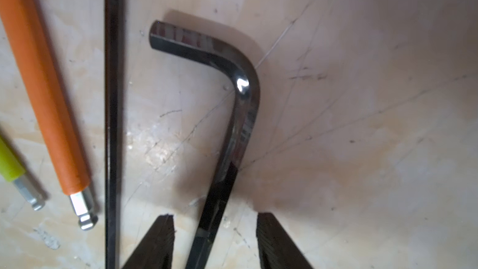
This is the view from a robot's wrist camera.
Is the black hex key @ <248, 98> less than 12 centimetres away from the gripper tips or not? -> Yes
